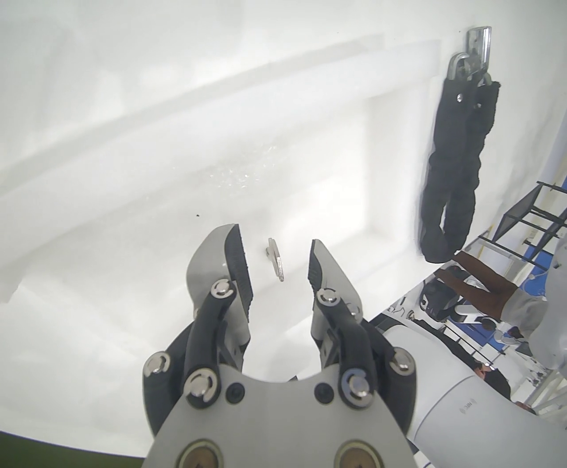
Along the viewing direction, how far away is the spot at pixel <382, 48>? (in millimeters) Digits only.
141
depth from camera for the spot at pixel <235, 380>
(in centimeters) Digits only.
6.2
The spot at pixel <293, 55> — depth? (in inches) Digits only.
4.7
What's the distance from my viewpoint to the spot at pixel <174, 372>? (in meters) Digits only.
0.068
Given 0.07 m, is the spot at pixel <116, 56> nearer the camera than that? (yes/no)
no
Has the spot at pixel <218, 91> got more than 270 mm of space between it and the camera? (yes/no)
no
